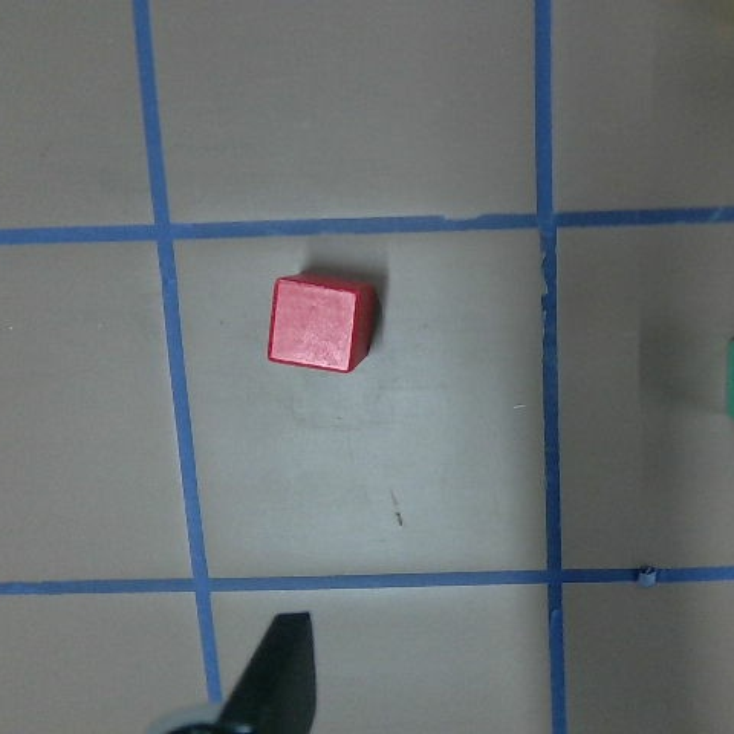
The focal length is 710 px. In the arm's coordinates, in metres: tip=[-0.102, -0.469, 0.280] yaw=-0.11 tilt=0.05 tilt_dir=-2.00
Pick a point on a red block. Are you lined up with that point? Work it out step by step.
Red block: pixel (323, 314)
Spot straight below the gripper: (498, 385)
Gap right in the image ≈ -0.098 m
Gap up in the image ≈ 0.052 m
Image right, in the arm's axes = (cos(yaw), sin(yaw)) = (cos(-0.11), sin(-0.11)) = (0.994, -0.110)
Image up, in the arm's axes = (-sin(yaw), cos(yaw)) = (0.110, 0.994)
Move = gap right × image right + gap up × image up = -0.098 × (0.994, -0.110) + 0.052 × (0.110, 0.994) = (-0.092, 0.062) m
New position = tip + move = (-0.102, -0.469) + (-0.092, 0.062) = (-0.194, -0.407) m
Length of the move = √((-0.092)² + 0.062²) = 0.111 m
Lined up (within 0.02 m)? 0.111 ≥ 0.02, so no
